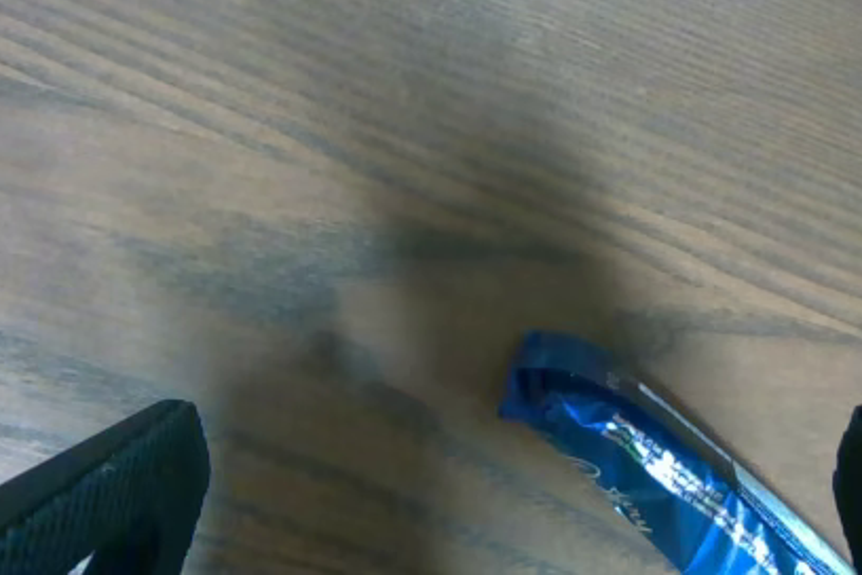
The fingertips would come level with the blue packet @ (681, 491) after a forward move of 51 millimeters.
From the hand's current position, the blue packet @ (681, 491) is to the right.
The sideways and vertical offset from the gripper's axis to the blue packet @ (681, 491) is 42 millimeters right and 71 millimeters down.
